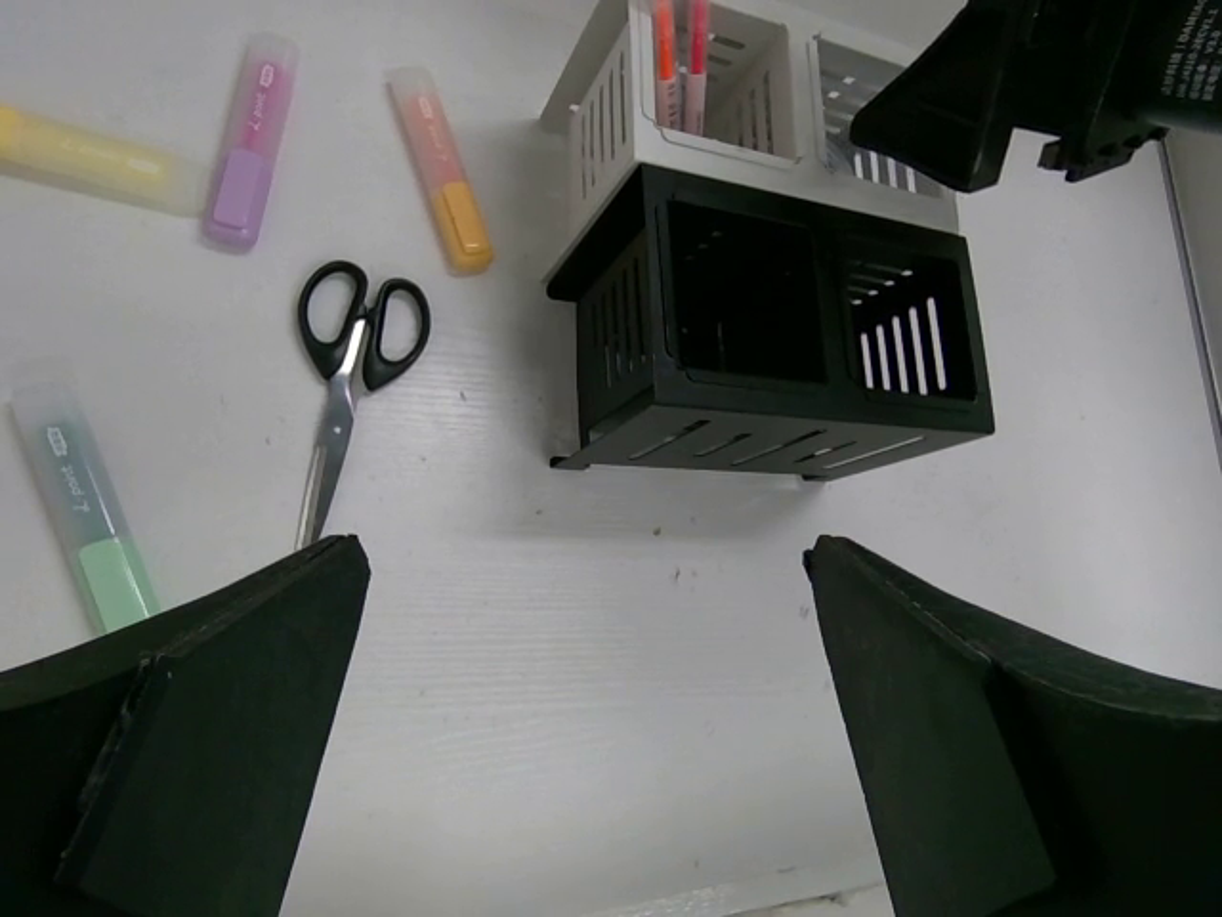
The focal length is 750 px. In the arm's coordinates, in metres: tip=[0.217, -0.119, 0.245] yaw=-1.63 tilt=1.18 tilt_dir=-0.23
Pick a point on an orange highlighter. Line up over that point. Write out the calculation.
Orange highlighter: at (443, 172)
Spot straight below the gripper: (413, 616)
Gap right in the picture ≈ -0.003 m
Gap up in the picture ≈ 0.233 m
Picture right, in the arm's axes = (cos(yaw), sin(yaw)) = (cos(-1.63), sin(-1.63)) = (-0.059, -0.998)
Picture up, in the arm's axes = (-sin(yaw), cos(yaw)) = (0.998, -0.059)
Move = gap right * picture right + gap up * picture up = -0.003 * (-0.059, -0.998) + 0.233 * (0.998, -0.059) = (0.233, -0.011) m
Goal = tip + move = (0.217, -0.119) + (0.233, -0.011) = (0.450, -0.130) m
Length of the move = sqrt(0.233^2 + (-0.011)^2) = 0.233 m
Lined up already (within 0.02 m)? 0.233 >= 0.02, so no
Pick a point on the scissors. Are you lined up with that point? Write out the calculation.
Scissors: at (344, 373)
Spot straight below the gripper: (413, 616)
Gap right in the picture ≈ -0.042 m
Gap up in the picture ≈ 0.118 m
Picture right, in the arm's axes = (cos(yaw), sin(yaw)) = (cos(-1.63), sin(-1.63)) = (-0.059, -0.998)
Picture up, in the arm's axes = (-sin(yaw), cos(yaw)) = (0.998, -0.059)
Move = gap right * picture right + gap up * picture up = -0.042 * (-0.059, -0.998) + 0.118 * (0.998, -0.059) = (0.120, 0.035) m
Goal = tip + move = (0.217, -0.119) + (0.120, 0.035) = (0.337, -0.084) m
Length of the move = sqrt(0.120^2 + 0.035^2) = 0.125 m
Lined up (within 0.02 m)? 0.125 >= 0.02, so no
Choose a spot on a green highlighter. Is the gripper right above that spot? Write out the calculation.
Green highlighter: at (86, 507)
Spot straight below the gripper: (413, 616)
Gap right in the picture ≈ -0.139 m
Gap up in the picture ≈ 0.041 m
Picture right, in the arm's axes = (cos(yaw), sin(yaw)) = (cos(-1.63), sin(-1.63)) = (-0.059, -0.998)
Picture up, in the arm's axes = (-sin(yaw), cos(yaw)) = (0.998, -0.059)
Move = gap right * picture right + gap up * picture up = -0.139 * (-0.059, -0.998) + 0.041 * (0.998, -0.059) = (0.049, 0.136) m
Goal = tip + move = (0.217, -0.119) + (0.049, 0.136) = (0.266, 0.017) m
Length of the move = sqrt(0.049^2 + 0.136^2) = 0.145 m
Lined up (within 0.02 m)? 0.145 >= 0.02, so no
